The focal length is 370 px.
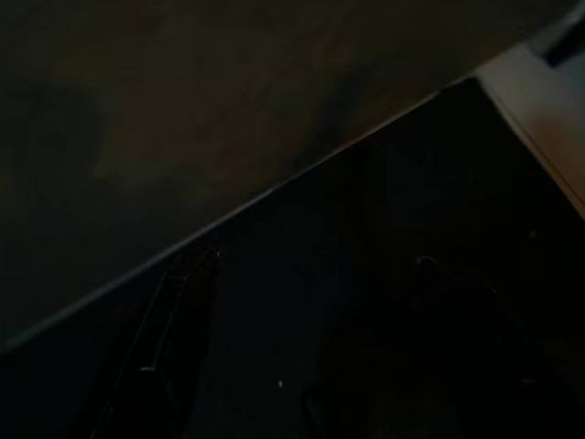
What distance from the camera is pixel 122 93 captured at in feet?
0.761

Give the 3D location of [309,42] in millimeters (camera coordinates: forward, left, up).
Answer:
(299, -13, 142)

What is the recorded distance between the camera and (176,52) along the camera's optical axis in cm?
22.6

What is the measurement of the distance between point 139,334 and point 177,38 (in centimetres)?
19.8

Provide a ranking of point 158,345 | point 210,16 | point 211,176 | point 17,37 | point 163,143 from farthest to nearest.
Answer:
point 211,176, point 163,143, point 210,16, point 17,37, point 158,345

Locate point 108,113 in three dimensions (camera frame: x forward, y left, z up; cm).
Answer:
(24.2, 12.3, 6.7)

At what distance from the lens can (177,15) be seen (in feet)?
0.660

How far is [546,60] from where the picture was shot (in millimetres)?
824

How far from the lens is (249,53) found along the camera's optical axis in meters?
0.269

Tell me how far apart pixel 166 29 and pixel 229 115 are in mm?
131

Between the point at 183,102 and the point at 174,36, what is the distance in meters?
0.068

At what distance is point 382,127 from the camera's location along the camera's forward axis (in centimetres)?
73.5

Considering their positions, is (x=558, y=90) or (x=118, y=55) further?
(x=558, y=90)

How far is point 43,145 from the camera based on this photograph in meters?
0.234

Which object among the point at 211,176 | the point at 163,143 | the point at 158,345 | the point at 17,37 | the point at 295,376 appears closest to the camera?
the point at 158,345

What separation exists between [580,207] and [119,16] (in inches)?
34.49

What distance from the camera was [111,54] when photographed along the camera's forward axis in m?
0.200

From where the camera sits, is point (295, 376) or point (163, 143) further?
point (295, 376)

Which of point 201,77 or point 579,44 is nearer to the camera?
point 201,77

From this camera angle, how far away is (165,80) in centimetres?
24.3

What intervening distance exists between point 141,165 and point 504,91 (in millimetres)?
794

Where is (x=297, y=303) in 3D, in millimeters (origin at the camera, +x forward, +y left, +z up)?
(665, -7, -158)

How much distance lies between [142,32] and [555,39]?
36.74 inches
